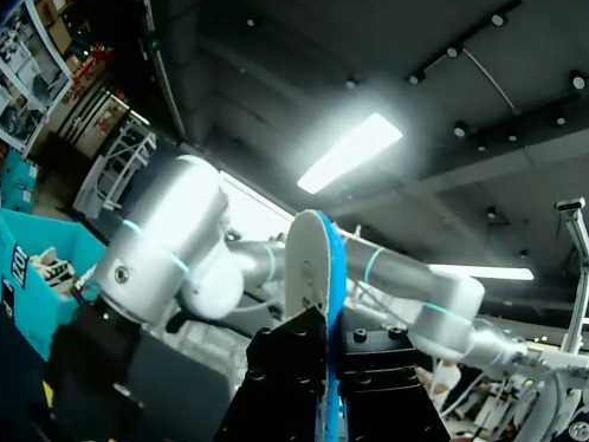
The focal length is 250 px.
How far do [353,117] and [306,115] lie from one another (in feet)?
1.925

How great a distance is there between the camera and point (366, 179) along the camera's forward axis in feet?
10.332

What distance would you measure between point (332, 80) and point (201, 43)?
173.7cm

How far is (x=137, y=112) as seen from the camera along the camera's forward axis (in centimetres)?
333.8

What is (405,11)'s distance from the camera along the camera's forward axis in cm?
110.8

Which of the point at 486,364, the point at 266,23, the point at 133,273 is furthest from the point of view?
the point at 266,23

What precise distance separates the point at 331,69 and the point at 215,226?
2.217m

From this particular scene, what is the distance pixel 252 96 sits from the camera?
2.871 metres

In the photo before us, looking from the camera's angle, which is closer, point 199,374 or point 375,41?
point 199,374

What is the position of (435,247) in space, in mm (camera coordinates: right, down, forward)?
(2294, 448, 3609)

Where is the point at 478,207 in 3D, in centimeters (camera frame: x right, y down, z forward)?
(212.3, -15.7, 233.5)

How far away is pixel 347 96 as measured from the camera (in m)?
2.160

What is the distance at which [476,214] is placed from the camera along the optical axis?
2.452 meters

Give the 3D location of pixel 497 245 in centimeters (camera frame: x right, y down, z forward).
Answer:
(279.3, 35.5, 262.7)

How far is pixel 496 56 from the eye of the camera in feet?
3.155

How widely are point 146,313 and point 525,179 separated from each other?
8.915 ft

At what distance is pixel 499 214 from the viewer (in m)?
2.183

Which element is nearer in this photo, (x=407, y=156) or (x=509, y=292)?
(x=407, y=156)

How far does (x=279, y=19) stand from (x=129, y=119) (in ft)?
9.894

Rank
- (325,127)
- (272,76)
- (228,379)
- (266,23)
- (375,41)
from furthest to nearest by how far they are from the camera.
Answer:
1. (325,127)
2. (272,76)
3. (266,23)
4. (375,41)
5. (228,379)

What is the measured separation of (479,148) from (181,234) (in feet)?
7.572

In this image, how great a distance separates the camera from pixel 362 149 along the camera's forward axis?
2040 mm
